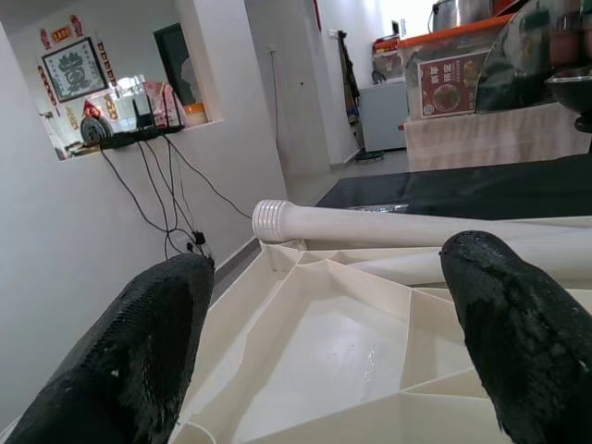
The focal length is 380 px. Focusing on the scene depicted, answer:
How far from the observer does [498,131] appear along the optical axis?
45.50 inches

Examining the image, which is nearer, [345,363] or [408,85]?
[345,363]

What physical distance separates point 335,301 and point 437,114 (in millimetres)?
1086

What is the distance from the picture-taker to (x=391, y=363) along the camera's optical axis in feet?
0.825

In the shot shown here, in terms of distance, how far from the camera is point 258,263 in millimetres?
397

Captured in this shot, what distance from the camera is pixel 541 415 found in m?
0.065

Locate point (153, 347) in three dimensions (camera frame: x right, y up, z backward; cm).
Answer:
(-2.6, -2.2, -6.8)

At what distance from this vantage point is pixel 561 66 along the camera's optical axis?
41.92 inches

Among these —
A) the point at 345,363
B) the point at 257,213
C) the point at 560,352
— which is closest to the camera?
the point at 560,352

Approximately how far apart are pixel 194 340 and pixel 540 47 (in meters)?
1.309

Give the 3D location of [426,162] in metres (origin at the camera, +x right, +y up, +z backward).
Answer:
(0.435, 0.204, -1.300)

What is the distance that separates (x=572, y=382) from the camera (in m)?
0.059

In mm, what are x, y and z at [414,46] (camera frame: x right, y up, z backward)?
(370, 564, -1218)

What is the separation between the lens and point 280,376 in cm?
27.4

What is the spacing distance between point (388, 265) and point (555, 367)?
0.273 meters

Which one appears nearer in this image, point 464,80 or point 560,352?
point 560,352

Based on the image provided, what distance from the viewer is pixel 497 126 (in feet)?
3.777

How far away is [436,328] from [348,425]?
104 millimetres

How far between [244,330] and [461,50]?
3.845 feet

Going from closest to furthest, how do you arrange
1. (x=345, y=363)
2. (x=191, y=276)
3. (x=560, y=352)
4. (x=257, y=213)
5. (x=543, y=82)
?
(x=560, y=352), (x=191, y=276), (x=345, y=363), (x=257, y=213), (x=543, y=82)

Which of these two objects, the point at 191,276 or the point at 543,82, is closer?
the point at 191,276

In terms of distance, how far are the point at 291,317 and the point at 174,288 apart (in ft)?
0.873

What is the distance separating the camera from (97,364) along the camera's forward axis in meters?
0.059
